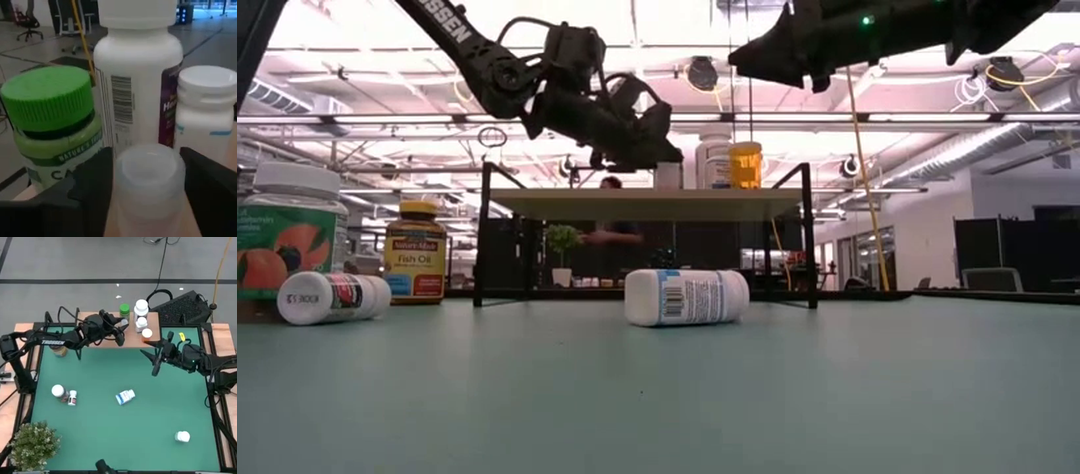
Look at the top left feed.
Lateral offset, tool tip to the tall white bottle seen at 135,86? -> Left 0.5 centimetres.
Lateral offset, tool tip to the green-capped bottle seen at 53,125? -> Left 4.5 centimetres.
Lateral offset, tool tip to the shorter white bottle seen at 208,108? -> Right 4.1 centimetres.
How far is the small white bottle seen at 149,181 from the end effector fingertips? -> 2.0 centimetres.
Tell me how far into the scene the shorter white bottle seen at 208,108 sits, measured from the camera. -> 13.4 centimetres.
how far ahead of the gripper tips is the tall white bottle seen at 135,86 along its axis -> 3.9 centimetres.
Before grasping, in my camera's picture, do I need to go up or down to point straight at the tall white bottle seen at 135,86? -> Up.
